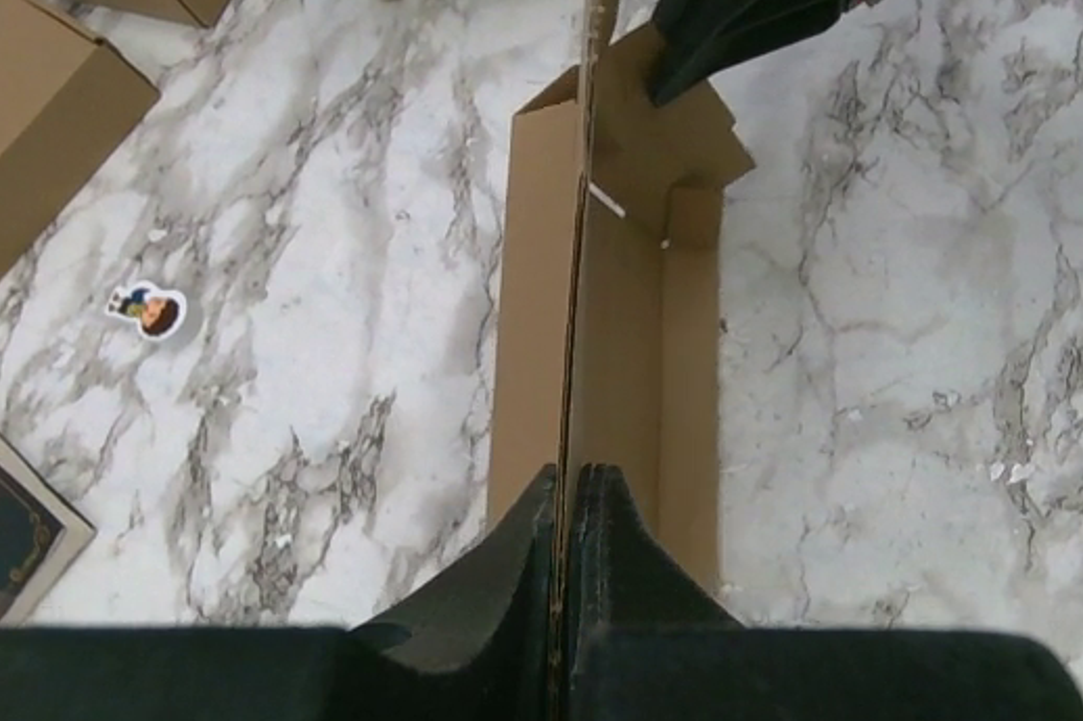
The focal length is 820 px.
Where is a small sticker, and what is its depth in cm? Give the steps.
Position in the image: (157, 310)
Edges: (139, 333), (155, 285)
Apparent size = √((155 - 139)² + (333 - 285)²) = 51 px
Actual size ≈ 2.8 cm
Depth = focal length · actual size / apparent size = 820 · 2.8 / 51 = 45.0 cm
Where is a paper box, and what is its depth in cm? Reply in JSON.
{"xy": [649, 293], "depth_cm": 39.3}
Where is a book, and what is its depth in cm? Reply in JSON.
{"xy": [13, 533], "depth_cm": 41.6}
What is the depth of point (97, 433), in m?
0.445
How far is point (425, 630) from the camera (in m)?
0.076
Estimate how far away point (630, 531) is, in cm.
10.9
